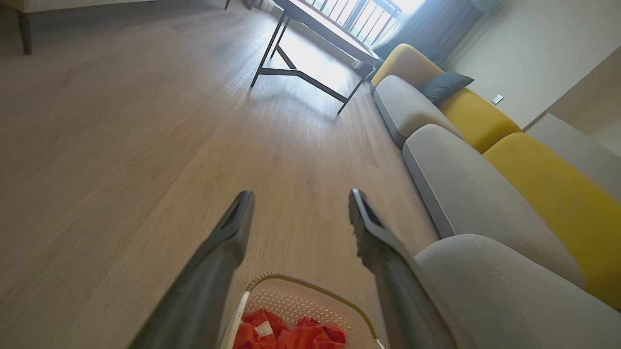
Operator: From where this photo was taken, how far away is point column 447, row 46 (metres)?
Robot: 3.14 m
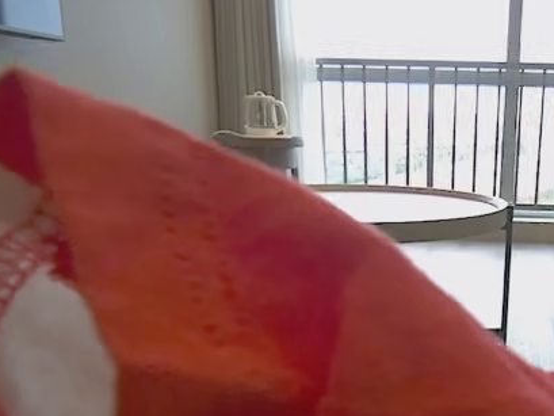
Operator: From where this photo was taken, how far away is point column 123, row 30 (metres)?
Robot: 3.06 m
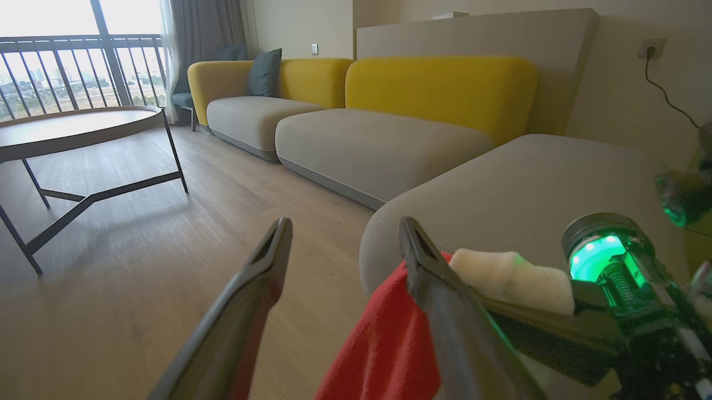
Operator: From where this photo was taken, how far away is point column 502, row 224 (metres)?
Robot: 0.50 m
